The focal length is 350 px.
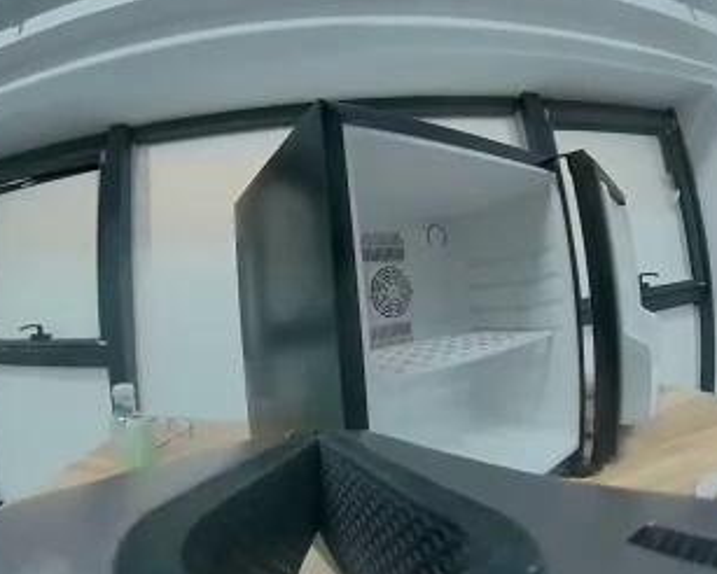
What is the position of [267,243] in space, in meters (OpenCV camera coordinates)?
(-0.111, -0.053, 0.418)

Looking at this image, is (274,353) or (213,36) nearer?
(274,353)

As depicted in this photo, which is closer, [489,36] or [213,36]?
[213,36]

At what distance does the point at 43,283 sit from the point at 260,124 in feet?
3.666

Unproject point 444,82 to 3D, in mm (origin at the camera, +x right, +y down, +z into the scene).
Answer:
(335, -744, 1182)

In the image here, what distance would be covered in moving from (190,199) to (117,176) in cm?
30.5

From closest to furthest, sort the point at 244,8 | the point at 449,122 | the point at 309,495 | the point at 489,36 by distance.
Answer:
1. the point at 309,495
2. the point at 244,8
3. the point at 489,36
4. the point at 449,122

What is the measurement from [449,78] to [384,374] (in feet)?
3.942

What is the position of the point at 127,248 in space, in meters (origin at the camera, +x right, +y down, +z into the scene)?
(-0.857, -0.136, 1.140)

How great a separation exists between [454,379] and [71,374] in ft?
4.517

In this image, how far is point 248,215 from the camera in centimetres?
48.9

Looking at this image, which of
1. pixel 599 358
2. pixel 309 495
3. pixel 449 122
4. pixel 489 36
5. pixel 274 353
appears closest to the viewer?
pixel 309 495

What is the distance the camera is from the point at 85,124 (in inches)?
41.23

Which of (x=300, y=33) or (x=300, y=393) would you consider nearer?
(x=300, y=393)

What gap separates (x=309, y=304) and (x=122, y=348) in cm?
112.7

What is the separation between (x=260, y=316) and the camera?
459mm

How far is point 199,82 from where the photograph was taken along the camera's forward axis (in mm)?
991

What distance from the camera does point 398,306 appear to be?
566 millimetres

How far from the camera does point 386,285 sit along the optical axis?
55.5cm

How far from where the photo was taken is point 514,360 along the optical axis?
57.4 centimetres

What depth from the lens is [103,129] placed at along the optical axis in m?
1.113

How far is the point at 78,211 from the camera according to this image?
1.129 meters

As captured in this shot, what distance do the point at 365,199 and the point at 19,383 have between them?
1.618m
